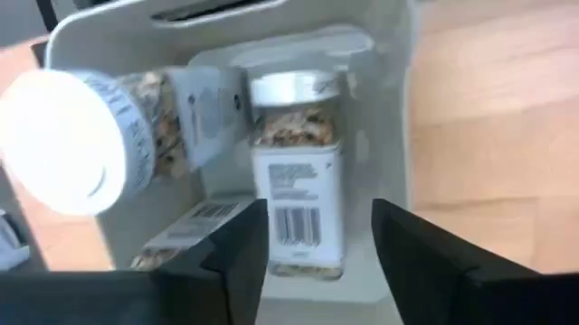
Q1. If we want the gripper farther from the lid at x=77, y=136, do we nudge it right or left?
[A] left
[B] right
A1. B

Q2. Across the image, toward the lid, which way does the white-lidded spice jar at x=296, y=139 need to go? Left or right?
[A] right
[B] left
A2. B

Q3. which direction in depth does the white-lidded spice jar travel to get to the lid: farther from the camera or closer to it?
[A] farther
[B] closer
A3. B

